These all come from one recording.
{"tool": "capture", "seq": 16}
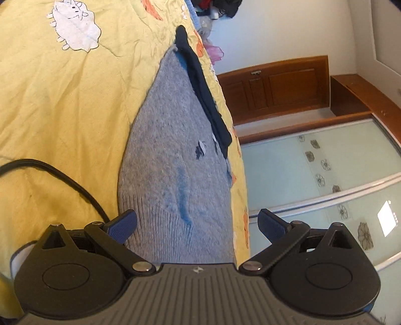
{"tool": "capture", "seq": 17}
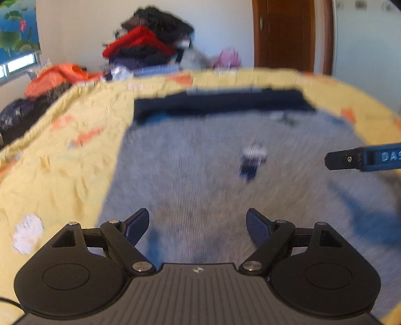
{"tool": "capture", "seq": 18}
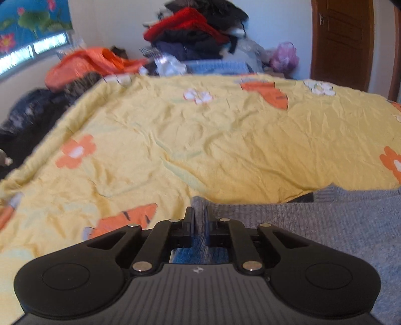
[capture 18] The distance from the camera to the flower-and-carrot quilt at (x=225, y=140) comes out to 259 mm.
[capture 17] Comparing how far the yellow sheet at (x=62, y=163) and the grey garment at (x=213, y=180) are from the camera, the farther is the yellow sheet.
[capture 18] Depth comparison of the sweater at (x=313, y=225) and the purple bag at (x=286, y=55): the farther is the purple bag.
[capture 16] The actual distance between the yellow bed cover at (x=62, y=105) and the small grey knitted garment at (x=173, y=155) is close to 164 mm.
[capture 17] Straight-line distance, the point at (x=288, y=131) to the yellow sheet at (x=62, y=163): 385 mm.
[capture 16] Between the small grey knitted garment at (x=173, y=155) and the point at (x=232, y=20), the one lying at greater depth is the point at (x=232, y=20).
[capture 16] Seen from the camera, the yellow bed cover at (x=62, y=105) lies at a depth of 100 mm.
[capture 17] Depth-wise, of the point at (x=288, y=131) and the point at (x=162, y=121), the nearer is the point at (x=288, y=131).
